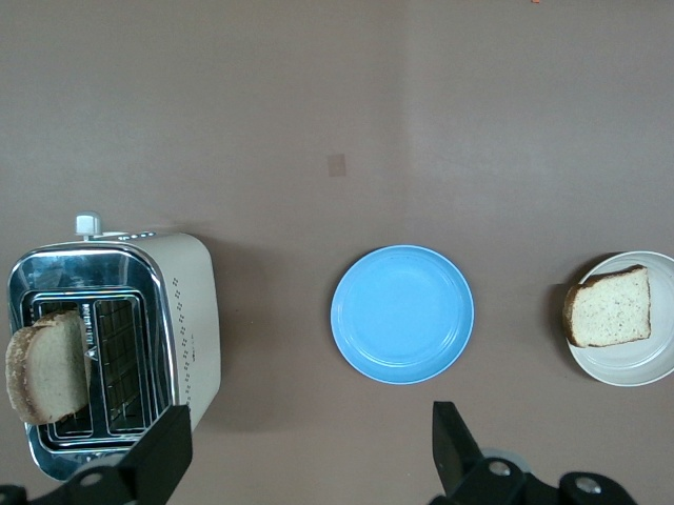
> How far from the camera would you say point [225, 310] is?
roughly 578 mm
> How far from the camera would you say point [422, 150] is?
roughly 557 mm
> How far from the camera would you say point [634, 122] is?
roughly 559 mm
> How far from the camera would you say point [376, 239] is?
roughly 571 mm
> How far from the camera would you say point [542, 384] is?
roughly 605 mm
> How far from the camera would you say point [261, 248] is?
roughly 569 mm
